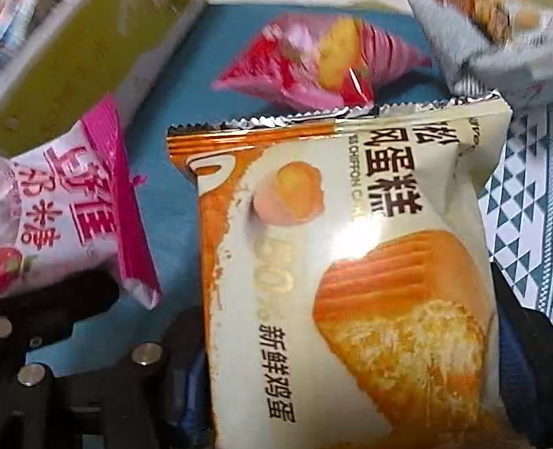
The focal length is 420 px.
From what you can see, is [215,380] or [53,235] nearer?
[215,380]

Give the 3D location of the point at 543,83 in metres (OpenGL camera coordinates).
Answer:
(0.156, 0.081, -0.201)

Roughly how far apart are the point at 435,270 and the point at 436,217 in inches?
0.48

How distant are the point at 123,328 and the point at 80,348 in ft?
0.145

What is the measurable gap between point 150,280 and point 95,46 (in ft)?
0.706

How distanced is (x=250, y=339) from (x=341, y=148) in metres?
0.047

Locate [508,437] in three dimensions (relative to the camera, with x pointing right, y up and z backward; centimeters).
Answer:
(4.6, -4.8, -7.2)

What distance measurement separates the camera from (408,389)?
0.248 feet

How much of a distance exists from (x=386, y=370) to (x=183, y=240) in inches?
8.31

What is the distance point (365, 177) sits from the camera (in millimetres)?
91

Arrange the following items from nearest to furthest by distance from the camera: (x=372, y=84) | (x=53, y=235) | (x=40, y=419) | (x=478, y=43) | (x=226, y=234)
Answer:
(x=40, y=419) < (x=226, y=234) < (x=53, y=235) < (x=478, y=43) < (x=372, y=84)

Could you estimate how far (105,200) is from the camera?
0.129 meters

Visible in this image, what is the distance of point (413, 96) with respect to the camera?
267 mm

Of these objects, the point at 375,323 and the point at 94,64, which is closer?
the point at 375,323

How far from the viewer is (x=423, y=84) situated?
268 millimetres

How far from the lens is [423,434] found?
7.4 cm

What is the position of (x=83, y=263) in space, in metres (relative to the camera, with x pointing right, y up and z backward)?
(-0.060, -0.013, -0.121)

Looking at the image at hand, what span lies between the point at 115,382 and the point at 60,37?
0.808 feet

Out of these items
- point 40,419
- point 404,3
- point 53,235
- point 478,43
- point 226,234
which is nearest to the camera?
point 40,419

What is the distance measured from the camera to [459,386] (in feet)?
0.244

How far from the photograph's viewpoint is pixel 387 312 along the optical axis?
0.080 metres

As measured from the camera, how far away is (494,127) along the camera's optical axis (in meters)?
0.092

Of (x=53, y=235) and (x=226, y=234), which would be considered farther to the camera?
(x=53, y=235)
